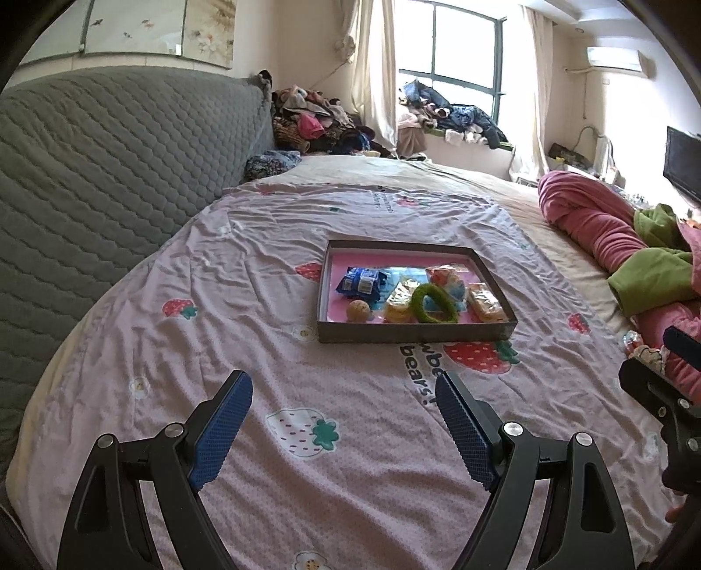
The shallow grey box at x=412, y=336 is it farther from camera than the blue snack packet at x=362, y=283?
No
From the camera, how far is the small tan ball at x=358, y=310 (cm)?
~37.6 cm
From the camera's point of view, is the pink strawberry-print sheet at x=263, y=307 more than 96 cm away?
No
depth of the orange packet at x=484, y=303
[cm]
~38.9 cm
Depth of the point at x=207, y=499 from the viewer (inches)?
~7.0 in
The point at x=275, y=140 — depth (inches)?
~59.6 in
